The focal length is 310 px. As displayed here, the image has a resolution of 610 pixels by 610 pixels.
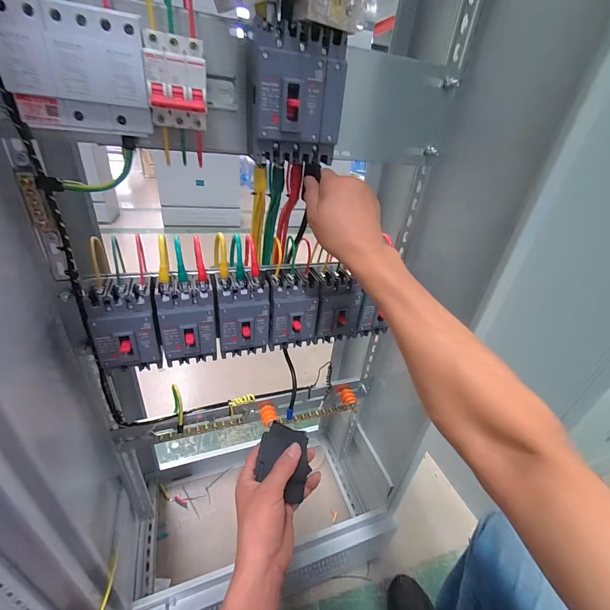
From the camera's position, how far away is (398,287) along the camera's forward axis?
323mm

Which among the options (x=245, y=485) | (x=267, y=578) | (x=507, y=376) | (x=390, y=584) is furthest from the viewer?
(x=390, y=584)

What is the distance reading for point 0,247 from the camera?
1.152 ft

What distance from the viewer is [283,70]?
319 millimetres

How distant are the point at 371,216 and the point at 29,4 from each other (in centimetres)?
35.1

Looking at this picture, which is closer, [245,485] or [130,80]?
[130,80]

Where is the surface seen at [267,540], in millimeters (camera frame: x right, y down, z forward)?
(-40, 249, 325)

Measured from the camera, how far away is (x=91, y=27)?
0.881 ft

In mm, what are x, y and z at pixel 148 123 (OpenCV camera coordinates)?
(-162, -188, 318)

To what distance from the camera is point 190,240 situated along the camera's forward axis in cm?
100.2

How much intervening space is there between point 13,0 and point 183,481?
1.020 meters

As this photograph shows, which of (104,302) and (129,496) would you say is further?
(129,496)

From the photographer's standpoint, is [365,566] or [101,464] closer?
[101,464]

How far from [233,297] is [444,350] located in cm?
29.1

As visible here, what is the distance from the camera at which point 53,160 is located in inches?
18.71

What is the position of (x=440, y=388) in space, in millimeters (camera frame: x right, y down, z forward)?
(132, 81, 300)

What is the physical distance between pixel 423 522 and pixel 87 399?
91.3 cm

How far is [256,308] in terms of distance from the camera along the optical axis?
0.461 metres

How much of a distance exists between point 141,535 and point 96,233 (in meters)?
0.740

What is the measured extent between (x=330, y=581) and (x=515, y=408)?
793mm

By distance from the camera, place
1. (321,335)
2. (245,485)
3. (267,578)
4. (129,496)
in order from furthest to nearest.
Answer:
(129,496) → (321,335) → (245,485) → (267,578)

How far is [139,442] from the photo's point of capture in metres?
0.613

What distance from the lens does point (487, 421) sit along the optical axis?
27.6cm
